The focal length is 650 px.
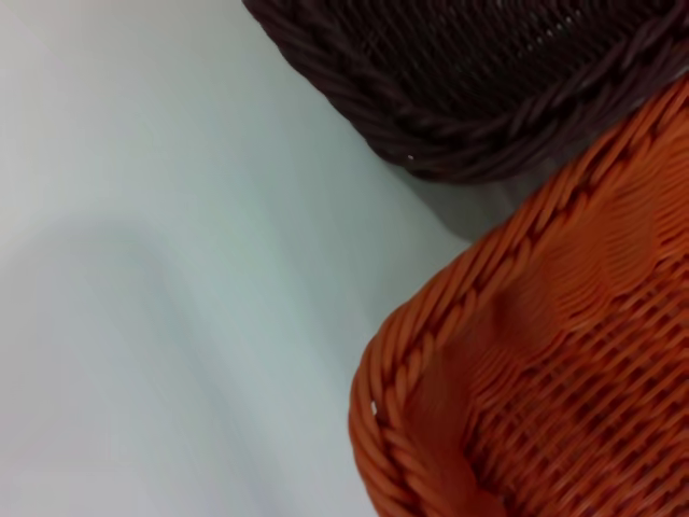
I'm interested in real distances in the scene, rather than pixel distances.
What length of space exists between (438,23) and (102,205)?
0.165 m

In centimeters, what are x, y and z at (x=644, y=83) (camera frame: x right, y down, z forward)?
(8.6, -5.2, 19.3)

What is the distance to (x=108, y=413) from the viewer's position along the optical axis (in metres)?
0.253

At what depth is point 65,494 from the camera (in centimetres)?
24.6

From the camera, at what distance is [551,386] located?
23.8 centimetres

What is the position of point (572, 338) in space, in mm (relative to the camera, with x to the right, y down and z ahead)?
(81, 29, 242)

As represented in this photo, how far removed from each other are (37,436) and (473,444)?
16.5 cm

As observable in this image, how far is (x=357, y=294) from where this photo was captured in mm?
264

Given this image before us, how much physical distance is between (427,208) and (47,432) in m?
0.174

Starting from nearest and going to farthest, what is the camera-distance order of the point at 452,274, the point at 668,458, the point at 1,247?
the point at 452,274 → the point at 668,458 → the point at 1,247

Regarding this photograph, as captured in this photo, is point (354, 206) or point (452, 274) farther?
point (354, 206)

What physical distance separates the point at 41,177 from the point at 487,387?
0.666ft

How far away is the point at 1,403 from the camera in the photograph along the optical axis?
0.837 ft

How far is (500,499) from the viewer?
0.230 m

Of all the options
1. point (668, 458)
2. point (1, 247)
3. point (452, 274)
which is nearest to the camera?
point (452, 274)

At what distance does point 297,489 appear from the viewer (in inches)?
9.63

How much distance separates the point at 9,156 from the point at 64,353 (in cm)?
9.1

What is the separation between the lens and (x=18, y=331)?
0.861 ft

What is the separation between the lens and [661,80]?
0.194 meters

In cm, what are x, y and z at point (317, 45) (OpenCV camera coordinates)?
(-1.0, -6.2, 19.0)

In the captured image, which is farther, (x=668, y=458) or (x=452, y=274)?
(x=668, y=458)

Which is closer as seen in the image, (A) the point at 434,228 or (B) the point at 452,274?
(B) the point at 452,274

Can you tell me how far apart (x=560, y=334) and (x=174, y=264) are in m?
0.154
